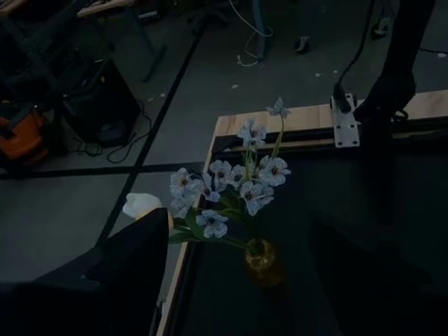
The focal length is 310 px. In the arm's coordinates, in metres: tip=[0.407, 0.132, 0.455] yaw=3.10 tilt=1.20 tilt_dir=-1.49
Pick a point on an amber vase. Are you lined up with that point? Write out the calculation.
Amber vase: at (263, 267)
Where the gripper would land if lowered vertically: below the picture
Gap right in the picture ≈ -0.044 m
Gap up in the picture ≈ 0.189 m
Picture right, in the arm's axes = (cos(yaw), sin(yaw)) = (cos(3.10), sin(3.10)) = (-0.999, 0.042)
Picture up, in the arm's axes = (-sin(yaw), cos(yaw)) = (-0.042, -0.999)
Move = gap right × picture right + gap up × picture up = -0.044 × (-0.999, 0.042) + 0.189 × (-0.042, -0.999) = (0.036, -0.191) m
Target = tip + move = (0.407, 0.132) + (0.036, -0.191) = (0.443, -0.059) m
Distance to move = √(0.036² + (-0.191)²) = 0.194 m
Lined up (within 0.02 m)? 0.194 ≥ 0.02, so no
